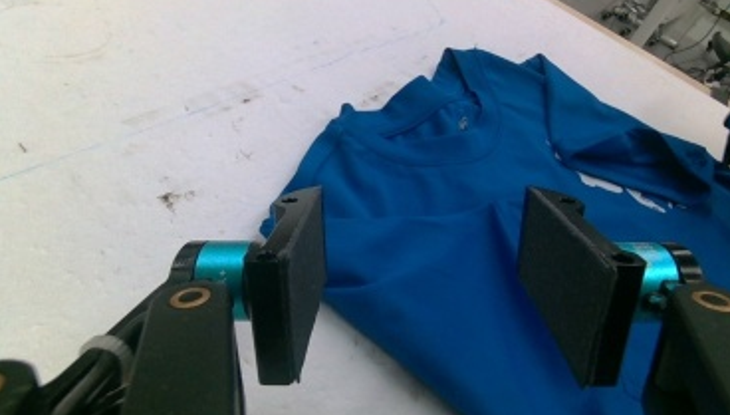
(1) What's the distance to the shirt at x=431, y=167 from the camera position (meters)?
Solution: 0.224
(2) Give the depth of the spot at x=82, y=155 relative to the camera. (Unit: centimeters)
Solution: 17.8
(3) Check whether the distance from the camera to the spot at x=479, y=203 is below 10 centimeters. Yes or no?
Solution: no
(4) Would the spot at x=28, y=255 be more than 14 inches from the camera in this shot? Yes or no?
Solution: no
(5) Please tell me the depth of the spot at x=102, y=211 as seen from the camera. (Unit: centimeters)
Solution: 16.4
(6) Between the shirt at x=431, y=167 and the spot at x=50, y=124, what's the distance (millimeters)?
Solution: 171
